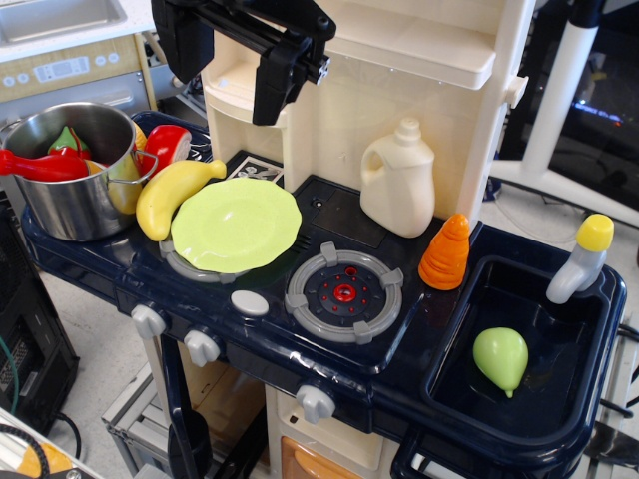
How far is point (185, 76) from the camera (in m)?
0.318
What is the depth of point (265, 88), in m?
0.282
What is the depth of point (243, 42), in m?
0.282
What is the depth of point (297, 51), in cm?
26.7
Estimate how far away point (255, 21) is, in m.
0.280
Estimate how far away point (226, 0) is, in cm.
25.8
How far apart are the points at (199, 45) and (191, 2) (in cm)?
3.3
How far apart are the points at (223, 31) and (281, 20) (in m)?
0.042
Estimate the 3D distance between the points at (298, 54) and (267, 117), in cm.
3.9
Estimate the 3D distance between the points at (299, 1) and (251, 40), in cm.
3.0
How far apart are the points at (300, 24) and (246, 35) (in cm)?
3.4
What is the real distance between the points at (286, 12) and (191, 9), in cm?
5.5
